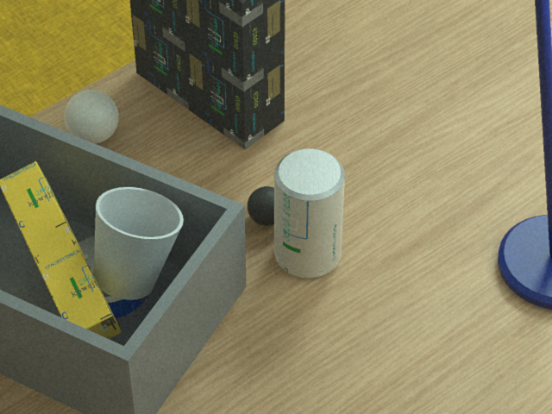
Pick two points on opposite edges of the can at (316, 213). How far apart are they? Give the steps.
True size ~ 6.5 cm
Opposite edges: (274, 213), (342, 213)
Size in pixels = 342 - 274 = 68 px
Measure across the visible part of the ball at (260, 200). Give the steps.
True size ~ 3.7 cm
Opposite edges: (260, 187), (260, 224)
Size in pixels = 224 - 187 = 37 px
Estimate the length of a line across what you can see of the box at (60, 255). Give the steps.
True size ~ 4.2 cm
Opposite edges: (37, 267), (79, 246)
Size in pixels = sqrt((79 - 37)**2 + (267 - 246)**2) = 47 px
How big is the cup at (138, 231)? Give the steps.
True size ~ 10.3 cm
Opposite edges: (135, 298), (140, 188)
Size in pixels = sqrt((140 - 135)**2 + (298 - 188)**2) = 110 px
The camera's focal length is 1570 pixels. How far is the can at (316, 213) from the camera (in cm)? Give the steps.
Depth = focal length * true size / size in pixels = 1570 * 6.5 / 68 = 150.1 cm
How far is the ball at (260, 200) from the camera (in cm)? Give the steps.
Depth = focal length * true size / size in pixels = 1570 * 3.7 / 37 = 157.0 cm
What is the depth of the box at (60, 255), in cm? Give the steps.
Depth = focal length * true size / size in pixels = 1570 * 4.2 / 47 = 140.3 cm
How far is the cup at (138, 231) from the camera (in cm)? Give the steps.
Depth = focal length * true size / size in pixels = 1570 * 10.3 / 110 = 147.0 cm
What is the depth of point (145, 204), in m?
1.466
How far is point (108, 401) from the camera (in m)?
1.389
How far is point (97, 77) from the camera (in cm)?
265.6
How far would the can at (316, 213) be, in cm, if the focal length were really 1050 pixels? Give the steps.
Depth = focal length * true size / size in pixels = 1050 * 6.5 / 68 = 100.4 cm
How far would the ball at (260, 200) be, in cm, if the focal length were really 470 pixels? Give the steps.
Depth = focal length * true size / size in pixels = 470 * 3.7 / 37 = 47.0 cm
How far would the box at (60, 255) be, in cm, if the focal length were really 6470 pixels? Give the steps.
Depth = focal length * true size / size in pixels = 6470 * 4.2 / 47 = 578.2 cm
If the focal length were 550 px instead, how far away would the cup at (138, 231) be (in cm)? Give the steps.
Depth = focal length * true size / size in pixels = 550 * 10.3 / 110 = 51.5 cm
